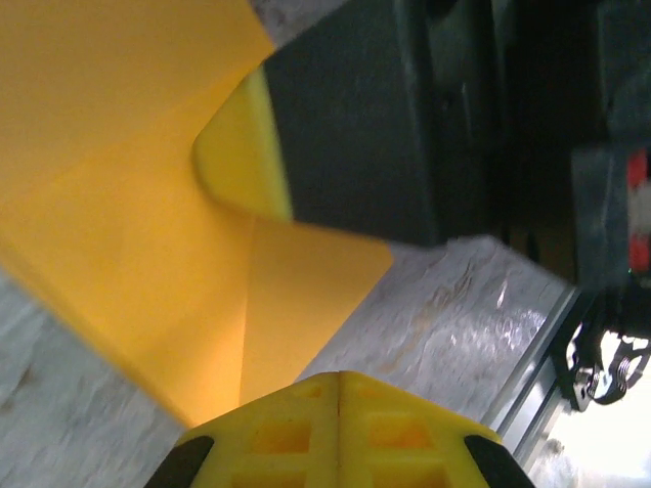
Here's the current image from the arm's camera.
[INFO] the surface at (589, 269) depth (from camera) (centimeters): 7
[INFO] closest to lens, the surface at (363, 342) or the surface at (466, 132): surface at (466, 132)
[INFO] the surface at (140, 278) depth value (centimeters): 11
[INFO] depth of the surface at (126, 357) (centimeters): 11
